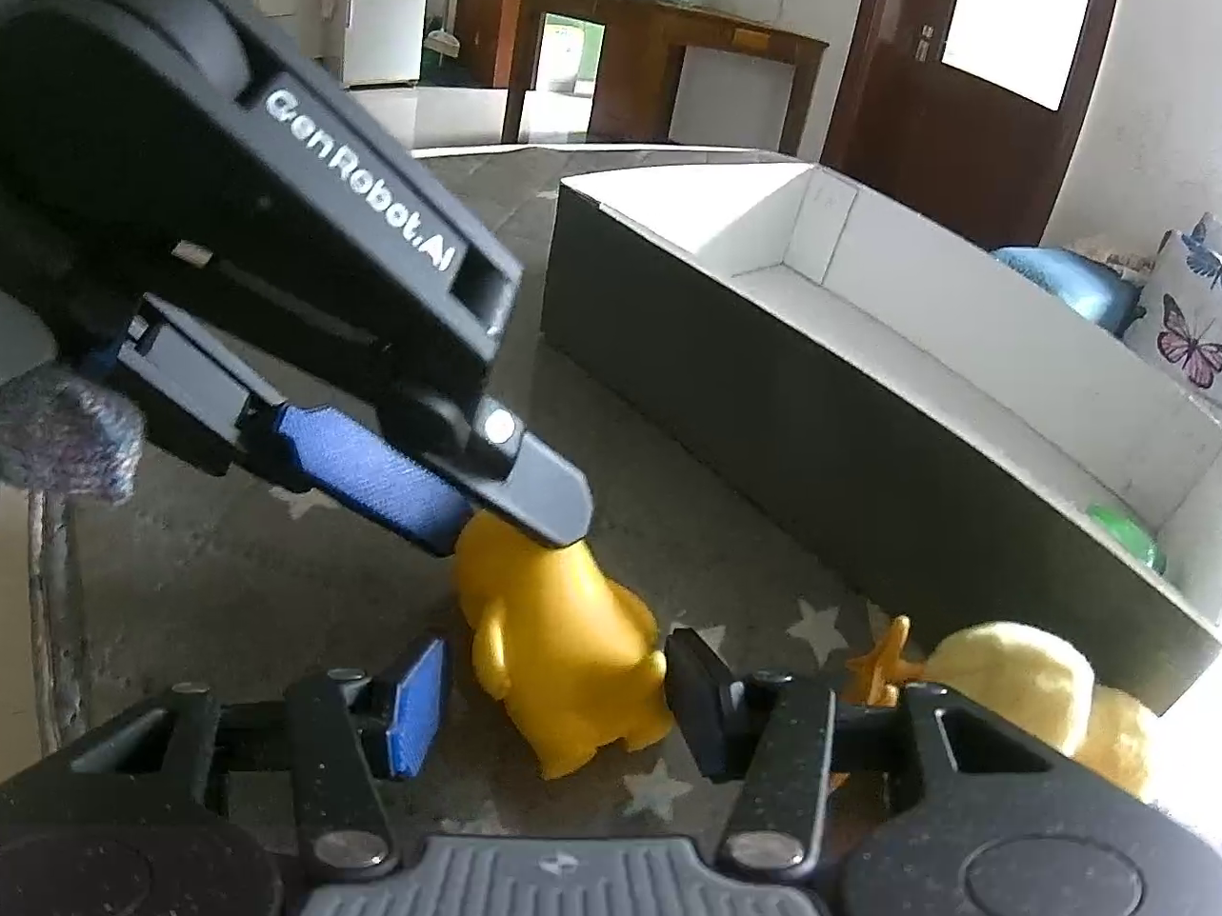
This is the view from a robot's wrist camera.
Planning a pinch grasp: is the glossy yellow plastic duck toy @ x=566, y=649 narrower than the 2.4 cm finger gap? no
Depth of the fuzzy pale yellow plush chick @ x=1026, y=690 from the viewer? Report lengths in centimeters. around 11.4 cm
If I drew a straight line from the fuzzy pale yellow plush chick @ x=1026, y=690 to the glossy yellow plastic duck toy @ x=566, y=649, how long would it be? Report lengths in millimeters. around 93 mm
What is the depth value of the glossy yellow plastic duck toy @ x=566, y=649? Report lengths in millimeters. around 128 mm
